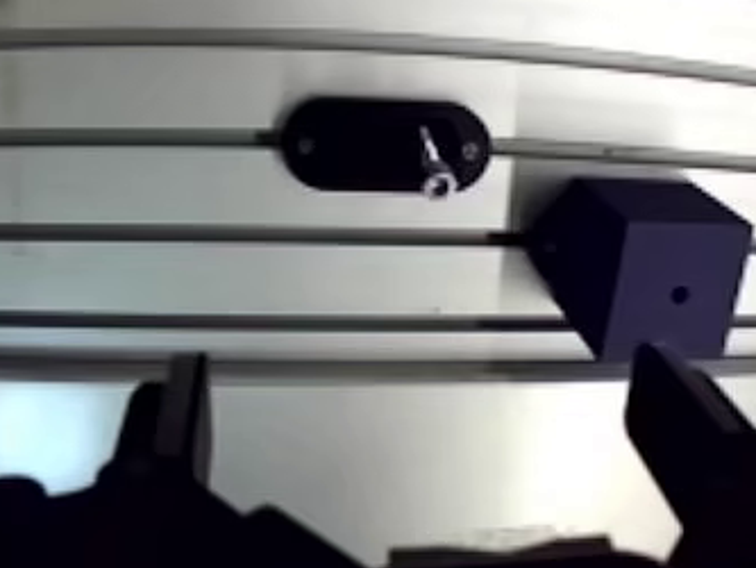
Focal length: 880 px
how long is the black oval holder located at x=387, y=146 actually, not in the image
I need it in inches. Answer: 4.2 in
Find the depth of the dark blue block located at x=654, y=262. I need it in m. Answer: 0.384 m
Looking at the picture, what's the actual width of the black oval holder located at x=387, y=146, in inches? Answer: 1.8 in
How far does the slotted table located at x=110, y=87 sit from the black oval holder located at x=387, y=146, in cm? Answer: 13.6 cm
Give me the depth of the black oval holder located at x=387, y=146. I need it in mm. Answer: 413 mm
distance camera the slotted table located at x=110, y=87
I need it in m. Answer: 0.411 m
